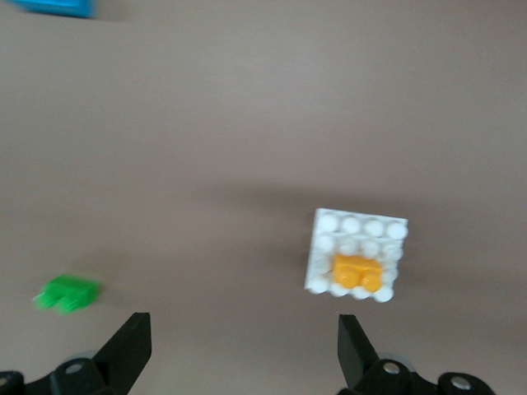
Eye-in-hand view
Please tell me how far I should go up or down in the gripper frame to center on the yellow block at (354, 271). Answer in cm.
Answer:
The gripper should go 5.6 cm down.
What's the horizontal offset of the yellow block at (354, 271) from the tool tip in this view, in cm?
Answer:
Approximately 13.0 cm right.
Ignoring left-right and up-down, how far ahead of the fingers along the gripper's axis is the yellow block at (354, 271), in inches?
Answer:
Close to 10.4 in.
